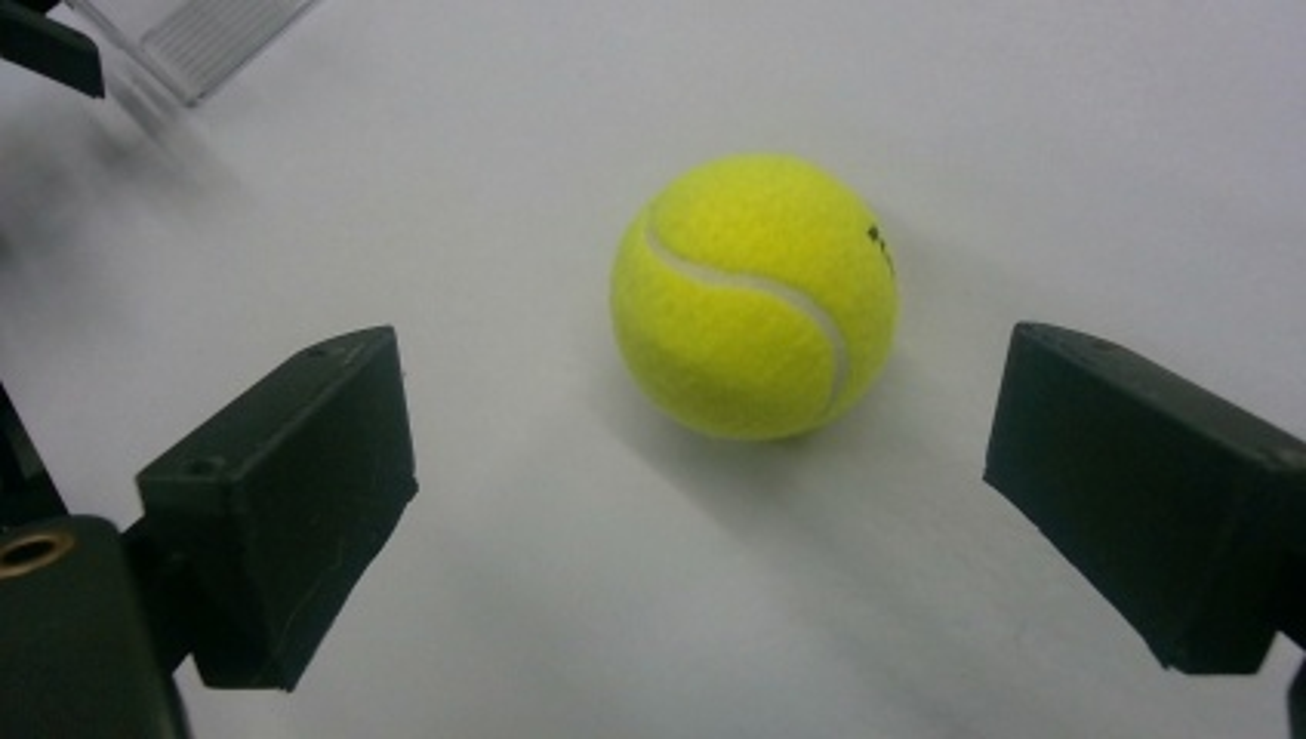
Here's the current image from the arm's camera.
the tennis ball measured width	6 cm
